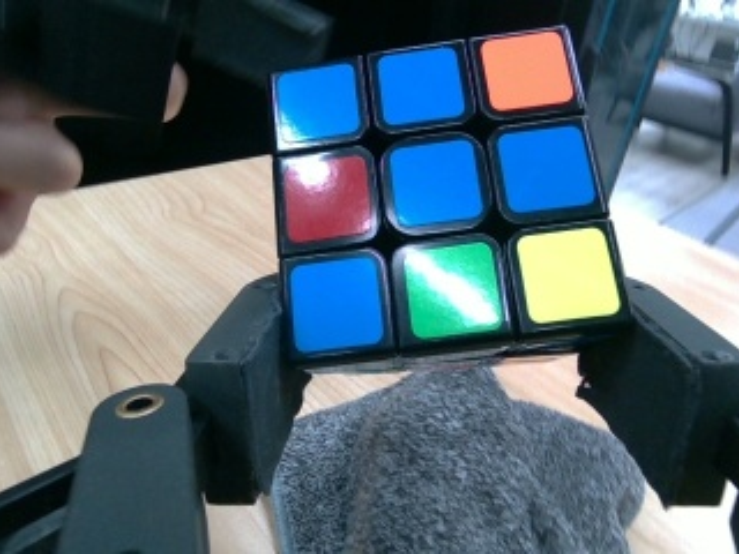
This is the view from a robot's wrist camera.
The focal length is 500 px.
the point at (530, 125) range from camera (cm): 7.8
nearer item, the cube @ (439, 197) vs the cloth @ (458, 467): cube
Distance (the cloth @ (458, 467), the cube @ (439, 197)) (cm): 11.2
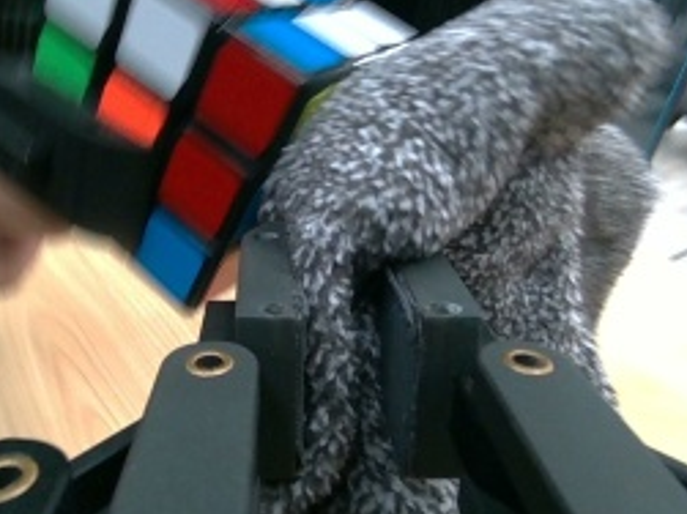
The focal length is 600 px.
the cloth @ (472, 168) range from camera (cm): 9.2
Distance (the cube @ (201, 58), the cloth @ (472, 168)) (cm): 4.8
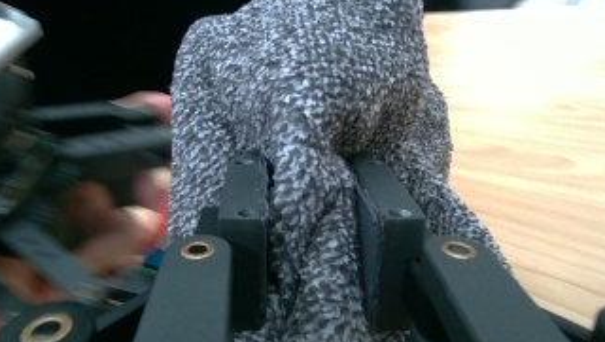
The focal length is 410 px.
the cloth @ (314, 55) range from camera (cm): 9.5
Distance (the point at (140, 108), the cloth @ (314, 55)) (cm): 12.6
